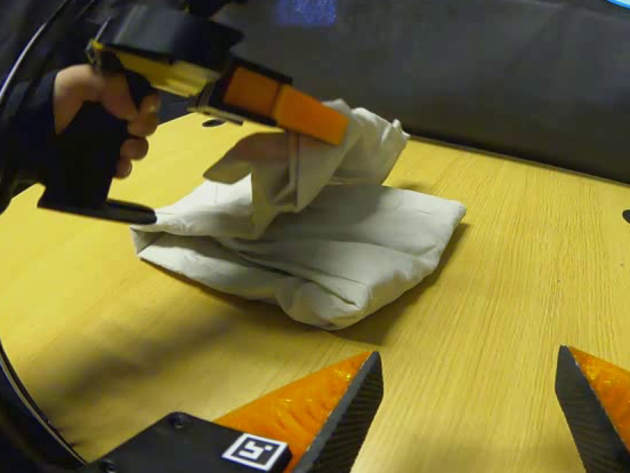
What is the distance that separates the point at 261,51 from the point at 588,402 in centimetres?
84.7

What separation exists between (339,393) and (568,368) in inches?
3.59

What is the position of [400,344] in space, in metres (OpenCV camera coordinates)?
(0.066, 0.104, 0.294)

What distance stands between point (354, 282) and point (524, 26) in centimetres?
52.3

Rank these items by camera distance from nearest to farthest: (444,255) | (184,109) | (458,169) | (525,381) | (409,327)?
(525,381) → (409,327) → (444,255) → (458,169) → (184,109)

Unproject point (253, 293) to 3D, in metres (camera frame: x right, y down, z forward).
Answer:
(-0.058, 0.057, 0.328)

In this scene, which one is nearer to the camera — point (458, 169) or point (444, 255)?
point (444, 255)

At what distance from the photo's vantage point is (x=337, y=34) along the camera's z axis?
616mm

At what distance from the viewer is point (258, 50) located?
72.3 centimetres

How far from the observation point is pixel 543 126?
50.8 centimetres

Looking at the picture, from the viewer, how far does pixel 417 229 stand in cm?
36.2

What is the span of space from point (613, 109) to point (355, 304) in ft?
1.779

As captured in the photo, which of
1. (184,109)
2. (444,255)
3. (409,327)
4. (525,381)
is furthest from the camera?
(184,109)

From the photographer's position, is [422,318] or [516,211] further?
[516,211]

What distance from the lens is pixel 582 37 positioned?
0.373m

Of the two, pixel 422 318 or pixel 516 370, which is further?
pixel 422 318

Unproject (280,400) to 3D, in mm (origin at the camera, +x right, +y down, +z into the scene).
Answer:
(-18, 64, 119)

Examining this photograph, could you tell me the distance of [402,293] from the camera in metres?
0.318

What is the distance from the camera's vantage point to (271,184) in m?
0.318

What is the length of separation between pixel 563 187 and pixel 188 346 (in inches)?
22.88

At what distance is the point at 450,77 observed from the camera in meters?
0.553

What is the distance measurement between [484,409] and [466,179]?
0.415m

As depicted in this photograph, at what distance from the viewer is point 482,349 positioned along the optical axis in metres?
0.273
